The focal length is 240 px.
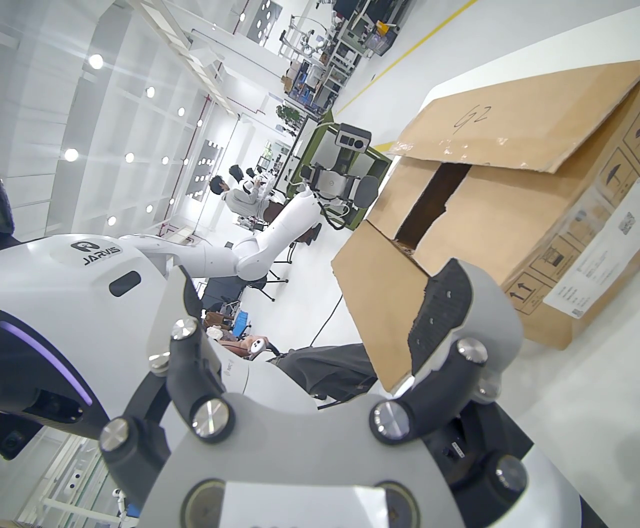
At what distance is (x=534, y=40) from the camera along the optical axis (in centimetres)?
111.9

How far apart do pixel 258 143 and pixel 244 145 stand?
15.24 inches

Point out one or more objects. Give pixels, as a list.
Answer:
- white label (591,281)

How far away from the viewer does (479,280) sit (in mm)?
78

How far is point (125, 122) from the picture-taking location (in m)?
4.42

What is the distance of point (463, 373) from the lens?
0.207ft

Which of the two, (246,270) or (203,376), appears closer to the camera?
(203,376)

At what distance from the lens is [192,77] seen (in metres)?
5.55

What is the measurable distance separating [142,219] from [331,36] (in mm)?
6075

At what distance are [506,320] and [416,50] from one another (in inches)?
153.95

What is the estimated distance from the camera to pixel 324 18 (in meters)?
4.94

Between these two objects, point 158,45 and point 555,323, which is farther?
point 158,45

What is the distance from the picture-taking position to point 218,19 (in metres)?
5.04

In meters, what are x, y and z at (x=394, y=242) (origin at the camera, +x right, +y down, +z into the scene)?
(0.130, -0.022, 0.350)

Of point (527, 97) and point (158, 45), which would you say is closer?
point (527, 97)

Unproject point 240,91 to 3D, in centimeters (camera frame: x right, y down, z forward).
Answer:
(-170.3, -435.3, 610.7)

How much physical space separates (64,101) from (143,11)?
2.04 m

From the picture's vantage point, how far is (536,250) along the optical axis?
0.567ft
